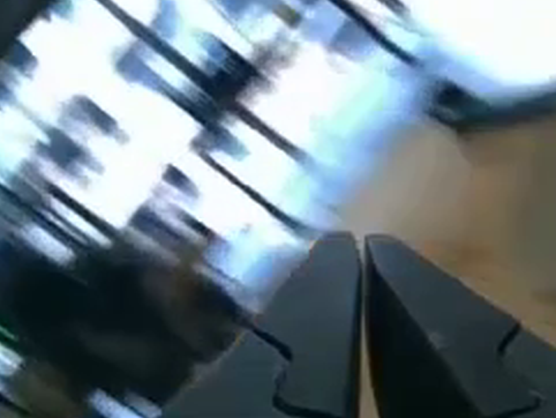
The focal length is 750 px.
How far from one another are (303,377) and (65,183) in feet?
11.848

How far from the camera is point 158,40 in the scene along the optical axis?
11.813 ft

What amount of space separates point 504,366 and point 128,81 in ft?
11.944

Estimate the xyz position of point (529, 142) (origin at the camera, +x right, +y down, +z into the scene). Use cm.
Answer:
(20.9, -5.6, 61.4)

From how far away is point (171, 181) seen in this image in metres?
3.603

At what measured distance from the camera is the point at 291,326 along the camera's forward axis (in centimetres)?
7.6

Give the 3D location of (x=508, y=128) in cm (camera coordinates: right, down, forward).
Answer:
(20.9, -7.3, 67.0)

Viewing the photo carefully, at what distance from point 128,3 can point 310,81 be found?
957 millimetres

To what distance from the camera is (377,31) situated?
12.193ft

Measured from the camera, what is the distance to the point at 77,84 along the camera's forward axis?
354.6cm

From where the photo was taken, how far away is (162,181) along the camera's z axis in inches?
141.54

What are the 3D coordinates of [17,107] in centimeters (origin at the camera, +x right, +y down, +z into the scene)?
(-120.5, -47.6, 350.7)

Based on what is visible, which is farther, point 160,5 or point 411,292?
point 160,5

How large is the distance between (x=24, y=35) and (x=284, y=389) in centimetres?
372.8

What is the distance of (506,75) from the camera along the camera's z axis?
3449 millimetres

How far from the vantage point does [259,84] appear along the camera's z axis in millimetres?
3667

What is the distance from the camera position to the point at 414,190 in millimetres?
773

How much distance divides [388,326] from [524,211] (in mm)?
376

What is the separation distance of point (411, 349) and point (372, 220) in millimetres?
739
